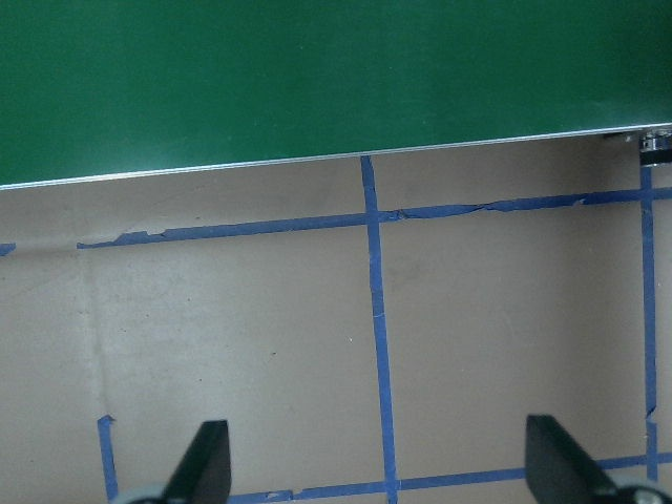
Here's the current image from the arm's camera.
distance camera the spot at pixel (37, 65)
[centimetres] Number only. 33.5
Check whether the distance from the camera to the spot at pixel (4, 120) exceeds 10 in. Yes
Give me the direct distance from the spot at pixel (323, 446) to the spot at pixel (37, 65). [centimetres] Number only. 37.5
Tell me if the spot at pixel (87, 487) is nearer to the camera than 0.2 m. No
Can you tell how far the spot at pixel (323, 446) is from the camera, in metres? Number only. 0.438
